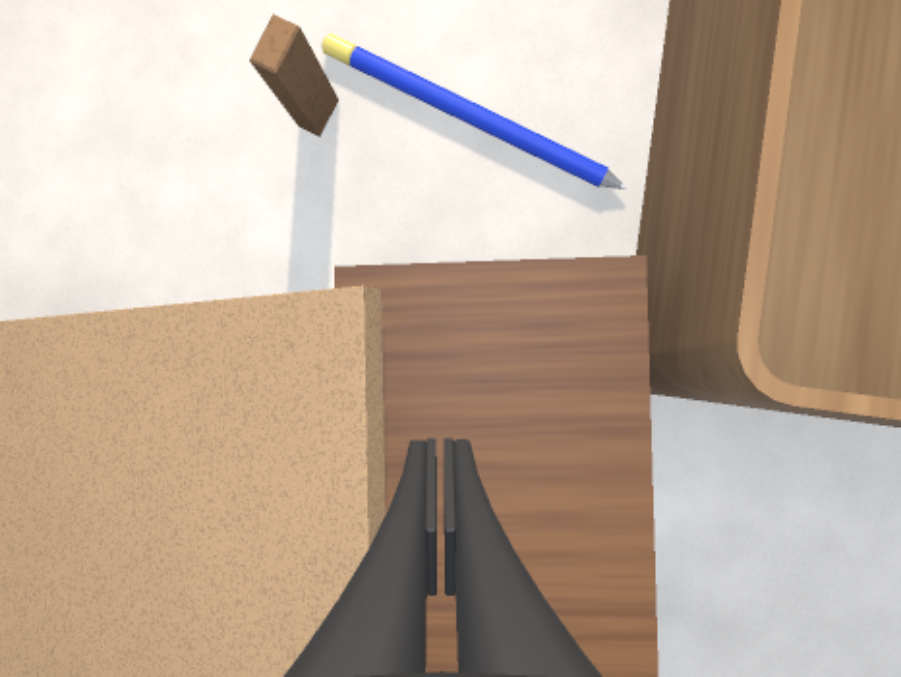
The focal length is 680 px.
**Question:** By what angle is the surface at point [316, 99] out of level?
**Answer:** about 90 deg

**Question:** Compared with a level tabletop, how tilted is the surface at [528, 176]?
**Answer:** about 0 deg

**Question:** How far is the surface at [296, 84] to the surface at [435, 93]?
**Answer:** about 5 centimeters

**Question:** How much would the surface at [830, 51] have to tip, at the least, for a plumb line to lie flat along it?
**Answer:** about 90 deg

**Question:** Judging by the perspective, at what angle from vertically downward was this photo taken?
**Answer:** about 5 deg

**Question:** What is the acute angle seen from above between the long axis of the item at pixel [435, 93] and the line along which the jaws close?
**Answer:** about 28 deg

